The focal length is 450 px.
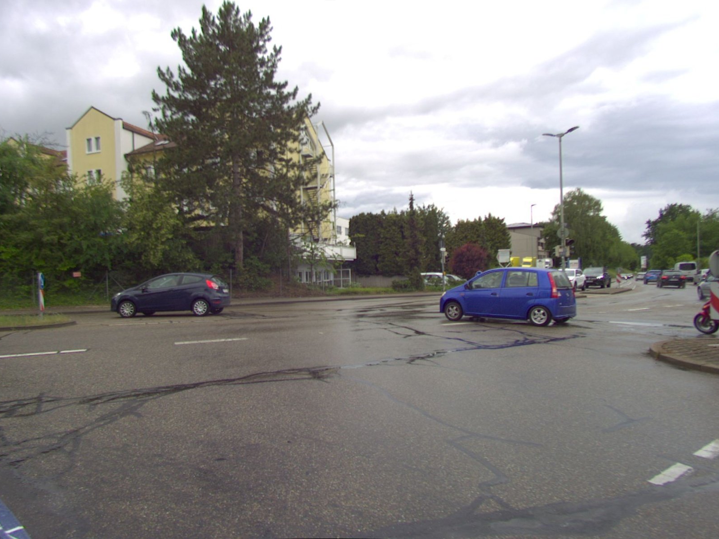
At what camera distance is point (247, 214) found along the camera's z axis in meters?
24.1

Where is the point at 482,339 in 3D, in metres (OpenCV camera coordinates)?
(3.24, 1.81, 12.10)

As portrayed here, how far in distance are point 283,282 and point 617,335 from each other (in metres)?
20.8

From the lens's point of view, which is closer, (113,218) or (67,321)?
(67,321)

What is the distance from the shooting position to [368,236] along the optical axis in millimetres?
53472

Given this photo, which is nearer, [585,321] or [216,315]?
[585,321]

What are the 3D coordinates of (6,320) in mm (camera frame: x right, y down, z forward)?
(-8665, 1209, 10511)

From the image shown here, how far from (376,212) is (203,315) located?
4216cm

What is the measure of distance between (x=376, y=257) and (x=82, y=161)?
33121 millimetres

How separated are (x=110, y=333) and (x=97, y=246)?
14.4 m

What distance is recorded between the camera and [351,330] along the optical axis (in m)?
9.17

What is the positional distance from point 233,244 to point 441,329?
65.3ft

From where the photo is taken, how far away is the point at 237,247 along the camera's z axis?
83.4ft

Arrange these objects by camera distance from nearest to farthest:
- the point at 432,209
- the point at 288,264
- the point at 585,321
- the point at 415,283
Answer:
the point at 585,321
the point at 288,264
the point at 415,283
the point at 432,209

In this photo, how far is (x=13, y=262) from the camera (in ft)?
63.9

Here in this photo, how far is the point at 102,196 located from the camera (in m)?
20.4

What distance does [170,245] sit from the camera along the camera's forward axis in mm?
21867

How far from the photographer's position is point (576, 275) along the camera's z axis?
11.1 metres

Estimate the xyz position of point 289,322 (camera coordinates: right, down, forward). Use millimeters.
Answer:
(-1650, 1209, 10462)

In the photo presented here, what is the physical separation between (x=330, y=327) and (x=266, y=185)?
1426 cm

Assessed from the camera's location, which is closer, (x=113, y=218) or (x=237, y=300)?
(x=237, y=300)

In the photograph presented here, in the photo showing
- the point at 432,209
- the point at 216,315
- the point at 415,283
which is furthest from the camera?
the point at 432,209

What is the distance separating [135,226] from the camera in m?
21.2
